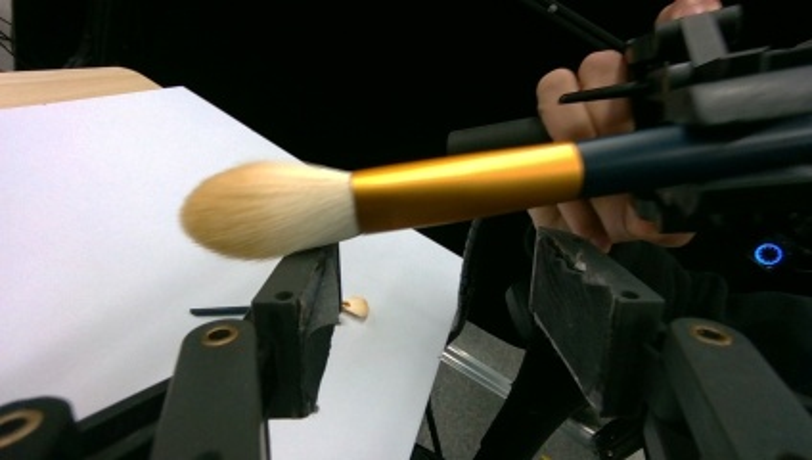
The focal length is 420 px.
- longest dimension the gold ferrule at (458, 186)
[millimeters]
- roughly 47 millimeters
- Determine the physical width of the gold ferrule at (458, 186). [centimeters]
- roughly 1.4 centimeters
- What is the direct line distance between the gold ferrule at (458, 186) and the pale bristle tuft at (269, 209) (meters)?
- roughly 0.040 meters
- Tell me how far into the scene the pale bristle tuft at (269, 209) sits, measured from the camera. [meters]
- roughly 0.086 meters
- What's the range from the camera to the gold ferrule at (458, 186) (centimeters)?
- roughly 8.7 centimeters
